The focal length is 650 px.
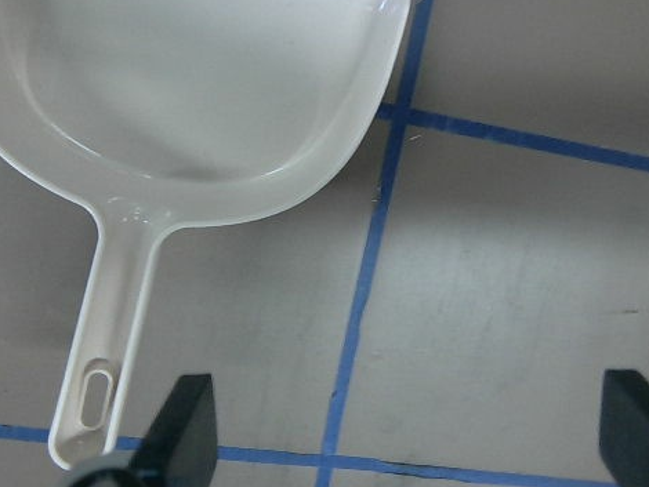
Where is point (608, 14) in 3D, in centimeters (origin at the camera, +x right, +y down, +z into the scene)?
(17.9, -14.5, 39.3)

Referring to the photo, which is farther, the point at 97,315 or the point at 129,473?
the point at 97,315

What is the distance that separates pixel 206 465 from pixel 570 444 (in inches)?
15.90

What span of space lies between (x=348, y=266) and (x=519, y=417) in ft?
0.558

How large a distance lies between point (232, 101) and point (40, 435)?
0.799ft

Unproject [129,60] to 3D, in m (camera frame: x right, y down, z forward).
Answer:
(-0.110, -0.104, 0.368)

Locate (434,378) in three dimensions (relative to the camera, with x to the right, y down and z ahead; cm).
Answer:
(7.5, 9.3, 44.3)

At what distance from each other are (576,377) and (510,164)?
0.164 meters

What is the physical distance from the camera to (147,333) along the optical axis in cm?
41.3

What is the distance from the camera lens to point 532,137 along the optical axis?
1.339 feet

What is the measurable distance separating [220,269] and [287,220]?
52 millimetres

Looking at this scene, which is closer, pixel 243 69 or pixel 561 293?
pixel 243 69

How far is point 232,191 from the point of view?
38.6 cm

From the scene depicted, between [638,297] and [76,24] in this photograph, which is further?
[638,297]

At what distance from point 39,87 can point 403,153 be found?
0.214 metres

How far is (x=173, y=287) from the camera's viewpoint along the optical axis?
0.407 meters

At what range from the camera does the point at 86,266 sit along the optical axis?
399mm

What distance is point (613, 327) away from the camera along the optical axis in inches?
17.67

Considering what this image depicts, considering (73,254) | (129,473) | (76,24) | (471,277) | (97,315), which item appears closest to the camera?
(129,473)

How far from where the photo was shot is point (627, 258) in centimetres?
43.7

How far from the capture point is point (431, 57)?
389mm

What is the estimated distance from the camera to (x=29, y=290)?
0.398 meters

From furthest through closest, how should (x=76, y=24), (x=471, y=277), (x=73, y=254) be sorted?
(x=471, y=277), (x=73, y=254), (x=76, y=24)
